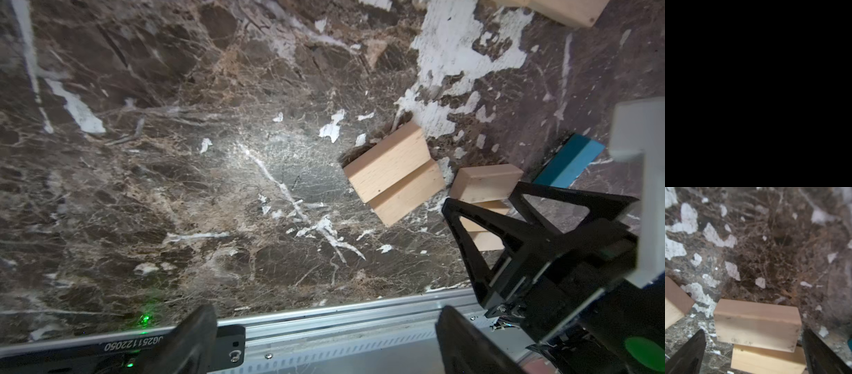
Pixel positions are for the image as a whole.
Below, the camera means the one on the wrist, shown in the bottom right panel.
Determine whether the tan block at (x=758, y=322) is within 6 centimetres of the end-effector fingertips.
yep
